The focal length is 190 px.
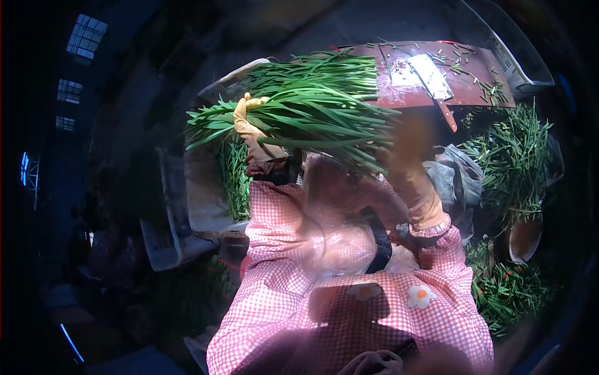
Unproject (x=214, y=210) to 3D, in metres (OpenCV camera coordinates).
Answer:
(-0.436, 0.102, 0.784)

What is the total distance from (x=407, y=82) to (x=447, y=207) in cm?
43.8

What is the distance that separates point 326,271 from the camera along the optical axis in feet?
1.178

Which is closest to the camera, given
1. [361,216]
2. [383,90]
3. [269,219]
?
[269,219]

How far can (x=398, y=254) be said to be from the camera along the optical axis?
0.334m

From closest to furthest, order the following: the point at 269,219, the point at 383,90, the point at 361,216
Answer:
the point at 269,219
the point at 361,216
the point at 383,90

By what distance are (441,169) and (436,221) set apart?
321 mm

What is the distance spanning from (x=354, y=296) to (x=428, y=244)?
18.6 centimetres

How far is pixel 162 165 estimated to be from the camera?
0.780 meters

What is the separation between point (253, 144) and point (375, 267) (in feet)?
1.055

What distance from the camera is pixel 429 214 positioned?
0.276m

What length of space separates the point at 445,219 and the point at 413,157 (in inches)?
5.33

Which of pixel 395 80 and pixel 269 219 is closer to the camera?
pixel 269 219

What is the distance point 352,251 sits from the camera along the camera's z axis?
367mm

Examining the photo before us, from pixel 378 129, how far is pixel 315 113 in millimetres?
101

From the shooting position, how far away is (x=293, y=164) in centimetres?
38.3

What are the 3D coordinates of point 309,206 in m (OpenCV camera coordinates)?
(-0.006, 0.047, 0.482)

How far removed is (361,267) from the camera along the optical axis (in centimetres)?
32.8

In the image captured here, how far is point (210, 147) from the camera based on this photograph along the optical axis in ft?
2.567

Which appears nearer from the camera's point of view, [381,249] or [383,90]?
[381,249]

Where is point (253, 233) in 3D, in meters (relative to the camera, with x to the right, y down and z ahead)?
(-0.107, 0.084, 0.337)

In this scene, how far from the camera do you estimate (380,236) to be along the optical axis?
41.1 centimetres
